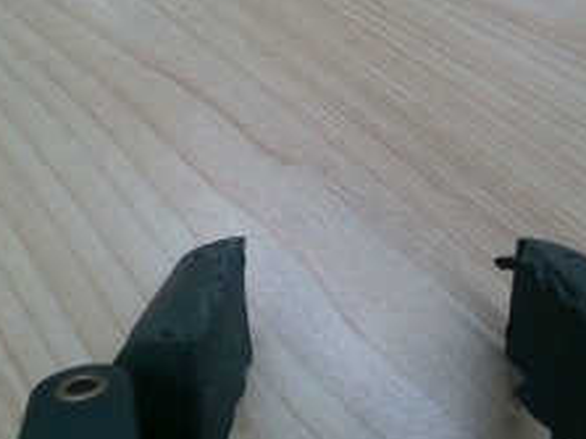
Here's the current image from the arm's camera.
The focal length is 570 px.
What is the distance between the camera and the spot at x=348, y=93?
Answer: Its depth is about 14.7 cm.
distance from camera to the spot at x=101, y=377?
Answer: Its depth is about 6.5 cm.
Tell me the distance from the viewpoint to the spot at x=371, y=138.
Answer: About 13.8 cm.
